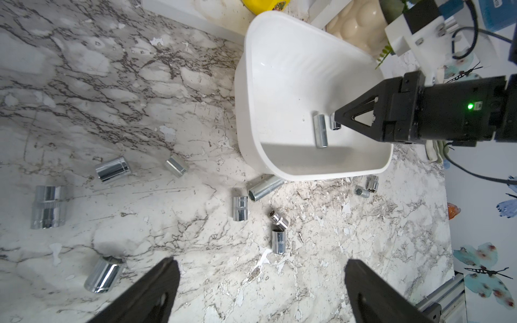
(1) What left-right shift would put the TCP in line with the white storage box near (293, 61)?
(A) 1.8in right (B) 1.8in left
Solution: (A) 1.8in right
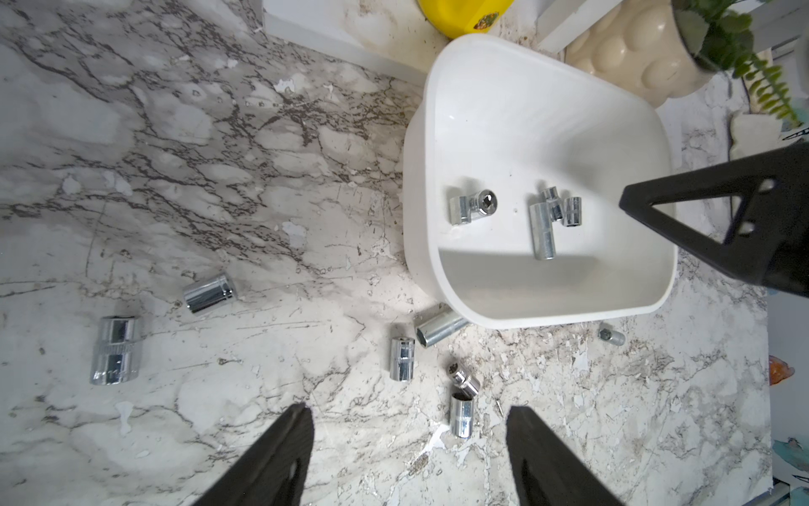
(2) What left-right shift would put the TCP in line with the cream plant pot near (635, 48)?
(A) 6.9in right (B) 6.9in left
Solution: (A) 6.9in right
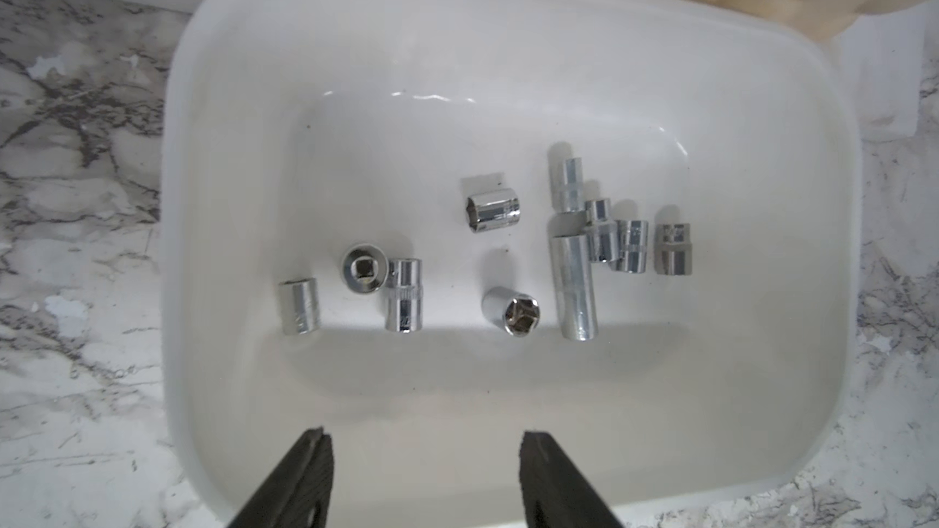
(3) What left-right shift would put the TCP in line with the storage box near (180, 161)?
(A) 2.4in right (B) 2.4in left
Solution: (B) 2.4in left
